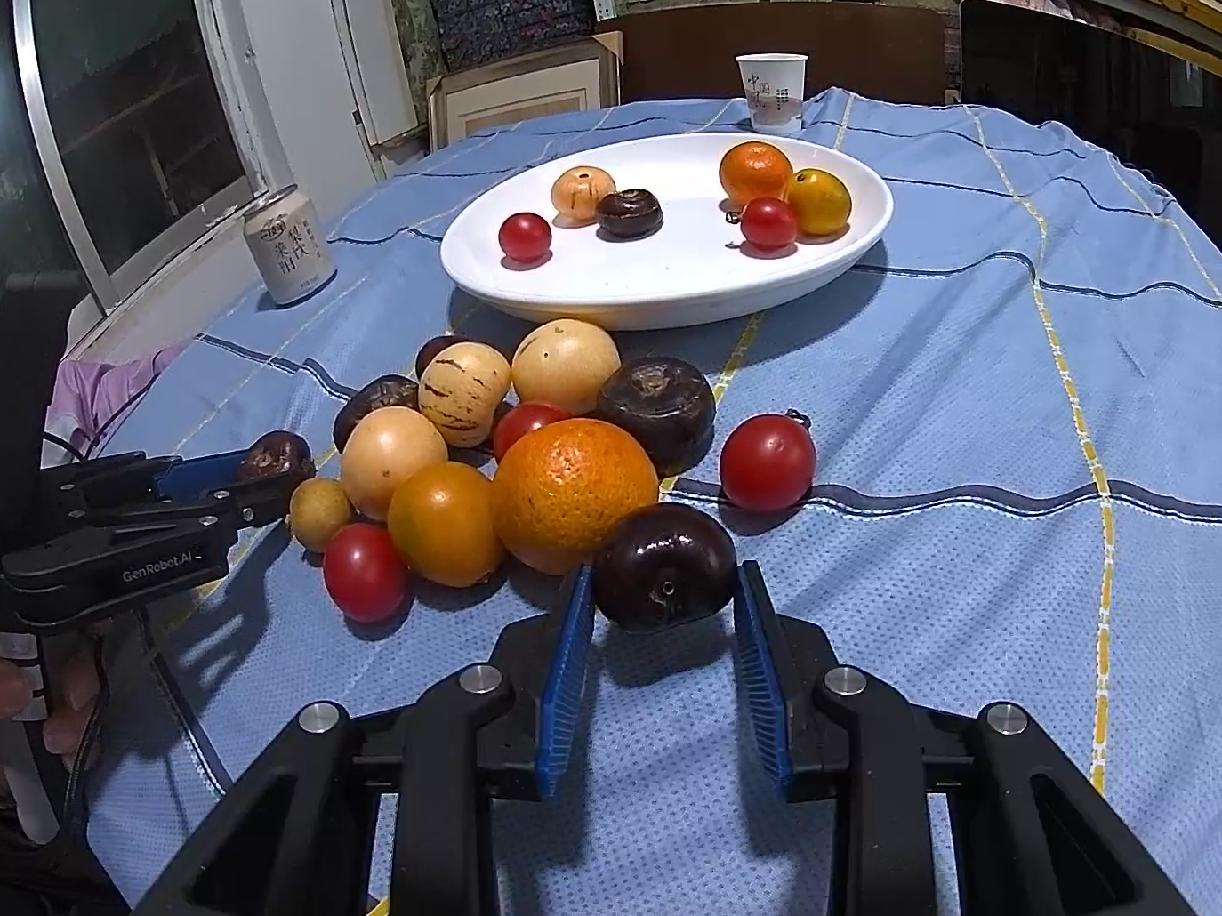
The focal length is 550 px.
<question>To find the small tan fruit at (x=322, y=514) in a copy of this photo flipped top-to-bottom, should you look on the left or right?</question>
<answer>left</answer>
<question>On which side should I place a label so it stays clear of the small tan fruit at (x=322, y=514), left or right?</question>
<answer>right</answer>
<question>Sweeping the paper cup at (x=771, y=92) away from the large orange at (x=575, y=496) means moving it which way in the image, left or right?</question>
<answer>right</answer>
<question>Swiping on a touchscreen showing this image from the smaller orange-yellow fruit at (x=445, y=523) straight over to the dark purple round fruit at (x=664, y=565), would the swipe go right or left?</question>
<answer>right</answer>
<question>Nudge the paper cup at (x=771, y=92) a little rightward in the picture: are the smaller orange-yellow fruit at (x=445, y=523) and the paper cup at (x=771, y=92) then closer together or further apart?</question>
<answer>further apart</answer>
